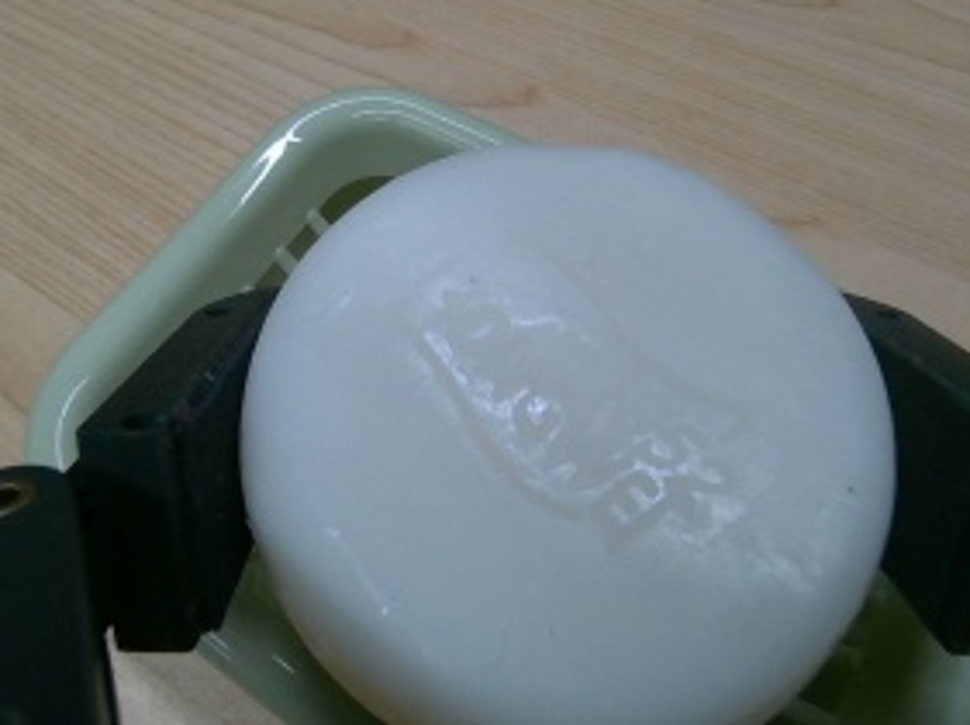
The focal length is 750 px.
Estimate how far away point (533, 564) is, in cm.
6.3
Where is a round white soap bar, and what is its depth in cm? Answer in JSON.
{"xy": [567, 419], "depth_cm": 6.8}
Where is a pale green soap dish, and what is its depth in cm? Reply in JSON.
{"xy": [371, 132], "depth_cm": 12.5}
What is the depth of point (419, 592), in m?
0.063
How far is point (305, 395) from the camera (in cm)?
7.1
